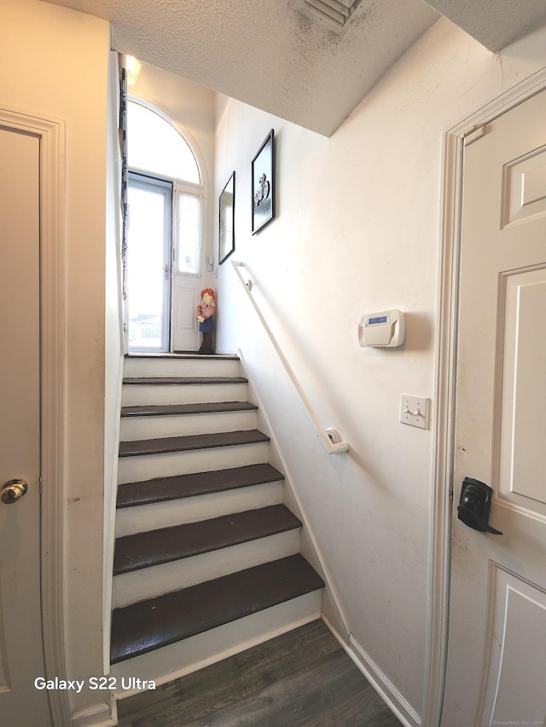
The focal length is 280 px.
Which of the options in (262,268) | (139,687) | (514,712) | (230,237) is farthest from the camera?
(230,237)

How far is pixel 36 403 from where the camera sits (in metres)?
0.91

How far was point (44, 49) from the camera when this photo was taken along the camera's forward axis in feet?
2.86

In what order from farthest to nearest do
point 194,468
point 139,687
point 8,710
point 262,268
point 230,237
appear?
point 230,237
point 262,268
point 194,468
point 139,687
point 8,710

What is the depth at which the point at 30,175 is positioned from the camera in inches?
34.8

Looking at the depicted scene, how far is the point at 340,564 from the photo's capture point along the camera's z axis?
4.46 ft

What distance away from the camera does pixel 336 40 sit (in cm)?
97

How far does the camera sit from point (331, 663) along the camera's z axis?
124cm

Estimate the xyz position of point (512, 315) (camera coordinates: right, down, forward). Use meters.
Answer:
(0.64, -0.13, 0.74)

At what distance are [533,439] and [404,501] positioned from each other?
0.49 meters

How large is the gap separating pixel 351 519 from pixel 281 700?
720mm

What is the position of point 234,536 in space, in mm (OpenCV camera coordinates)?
(-204, 912, 1456)

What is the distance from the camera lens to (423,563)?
0.97 m

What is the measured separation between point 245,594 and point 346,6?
234cm

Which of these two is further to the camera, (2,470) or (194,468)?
(194,468)

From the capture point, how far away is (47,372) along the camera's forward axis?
91cm

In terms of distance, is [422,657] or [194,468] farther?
[194,468]

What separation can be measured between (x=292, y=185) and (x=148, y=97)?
3074mm

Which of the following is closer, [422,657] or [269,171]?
[422,657]

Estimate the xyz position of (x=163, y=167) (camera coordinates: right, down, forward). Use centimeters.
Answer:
(-141, -252, 355)

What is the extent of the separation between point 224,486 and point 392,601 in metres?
0.94

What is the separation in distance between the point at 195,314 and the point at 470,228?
3345mm

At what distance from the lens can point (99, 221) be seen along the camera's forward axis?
0.96 meters
